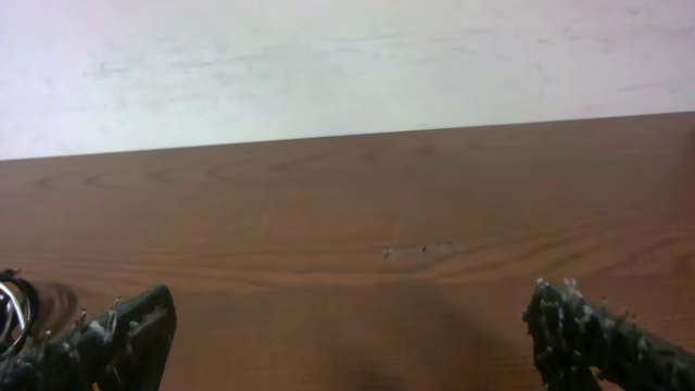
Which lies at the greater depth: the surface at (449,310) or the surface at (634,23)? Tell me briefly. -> It would be the surface at (634,23).
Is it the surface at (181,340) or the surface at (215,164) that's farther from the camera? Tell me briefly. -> The surface at (215,164) is deeper.
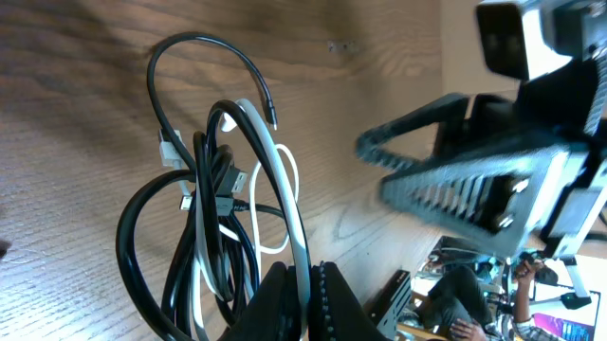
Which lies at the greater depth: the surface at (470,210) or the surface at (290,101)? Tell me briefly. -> It would be the surface at (290,101).
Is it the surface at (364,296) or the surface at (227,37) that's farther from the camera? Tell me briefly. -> The surface at (364,296) is deeper.
